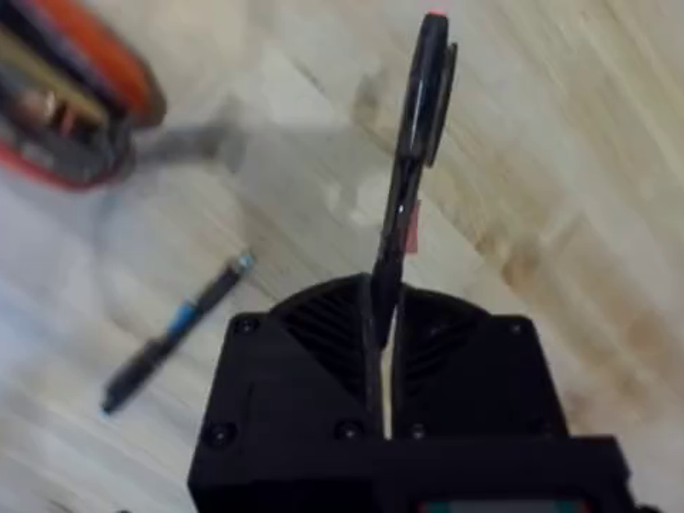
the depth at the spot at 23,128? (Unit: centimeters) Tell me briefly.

25.6 cm, roughly.

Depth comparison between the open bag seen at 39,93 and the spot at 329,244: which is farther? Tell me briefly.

My answer is the spot at 329,244.

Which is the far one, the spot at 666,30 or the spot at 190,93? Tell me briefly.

I think the spot at 666,30.

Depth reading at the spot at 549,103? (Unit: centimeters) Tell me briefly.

40.5 cm.

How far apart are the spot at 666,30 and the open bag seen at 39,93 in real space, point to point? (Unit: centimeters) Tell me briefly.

Straight line: 46.6 cm.

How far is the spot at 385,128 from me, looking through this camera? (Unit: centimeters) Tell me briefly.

37.6 cm.

